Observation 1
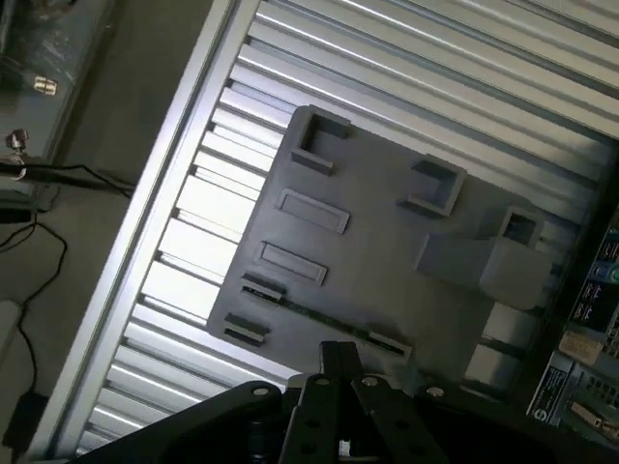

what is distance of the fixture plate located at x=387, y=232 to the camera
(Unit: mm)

roughly 315 millimetres

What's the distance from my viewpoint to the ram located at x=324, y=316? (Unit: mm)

roughly 315 millimetres

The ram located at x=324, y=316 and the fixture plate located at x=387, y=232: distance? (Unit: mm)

roughly 87 millimetres

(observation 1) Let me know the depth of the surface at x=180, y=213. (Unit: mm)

roughly 328 millimetres

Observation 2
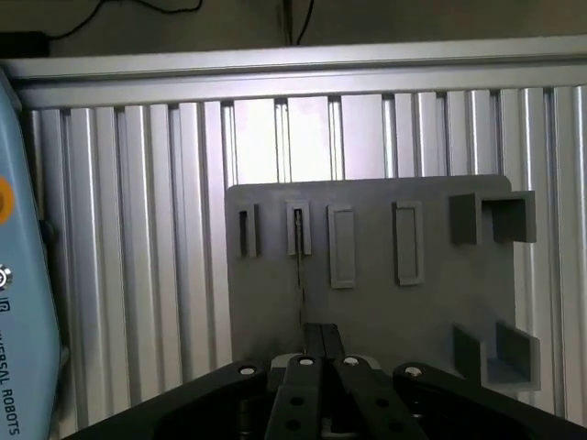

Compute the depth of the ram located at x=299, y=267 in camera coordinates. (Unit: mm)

roughly 256 millimetres

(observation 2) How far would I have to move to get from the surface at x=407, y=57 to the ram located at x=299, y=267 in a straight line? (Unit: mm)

roughly 173 millimetres

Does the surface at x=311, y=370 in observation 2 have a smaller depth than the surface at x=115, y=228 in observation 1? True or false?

true

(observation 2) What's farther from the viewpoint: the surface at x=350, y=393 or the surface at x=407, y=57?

the surface at x=407, y=57

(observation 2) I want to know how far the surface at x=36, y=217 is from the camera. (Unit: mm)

roughly 233 millimetres

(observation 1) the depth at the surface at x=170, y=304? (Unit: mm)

roughly 326 millimetres

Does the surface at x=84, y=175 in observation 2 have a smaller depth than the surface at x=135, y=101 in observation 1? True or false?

true

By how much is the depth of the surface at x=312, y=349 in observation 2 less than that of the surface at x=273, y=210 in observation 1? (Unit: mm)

192 millimetres

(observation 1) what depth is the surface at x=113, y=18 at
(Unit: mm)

roughly 1173 millimetres

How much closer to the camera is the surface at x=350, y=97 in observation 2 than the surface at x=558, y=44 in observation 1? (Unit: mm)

56 millimetres

